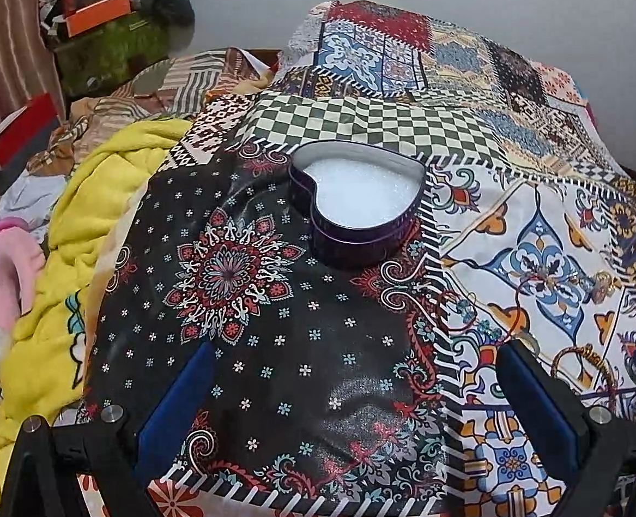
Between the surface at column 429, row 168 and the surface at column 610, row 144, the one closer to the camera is the surface at column 429, row 168.
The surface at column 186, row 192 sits 255 millimetres from the camera.
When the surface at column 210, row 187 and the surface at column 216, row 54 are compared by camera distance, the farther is the surface at column 216, row 54.
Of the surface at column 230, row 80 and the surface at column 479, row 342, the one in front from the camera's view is the surface at column 479, row 342.
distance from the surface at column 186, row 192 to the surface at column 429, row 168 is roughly 204 millimetres
